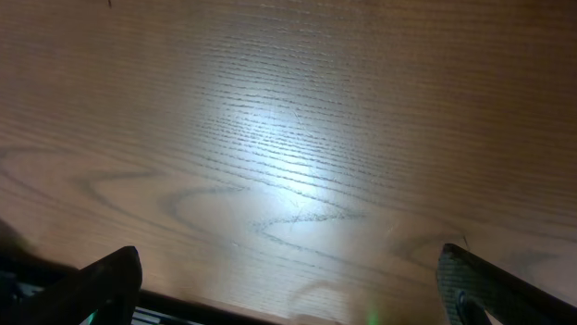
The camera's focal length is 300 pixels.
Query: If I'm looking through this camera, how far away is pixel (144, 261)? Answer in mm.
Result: Depth: 367 mm.
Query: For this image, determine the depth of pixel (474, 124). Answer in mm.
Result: Estimated at 212 mm.
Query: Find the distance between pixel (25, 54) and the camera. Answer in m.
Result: 0.252 m from the camera.
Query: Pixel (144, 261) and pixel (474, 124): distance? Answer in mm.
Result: ~376 mm
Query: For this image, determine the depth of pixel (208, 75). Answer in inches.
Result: Roughly 9.1 in from the viewpoint.
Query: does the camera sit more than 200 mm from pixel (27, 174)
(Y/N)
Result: Y
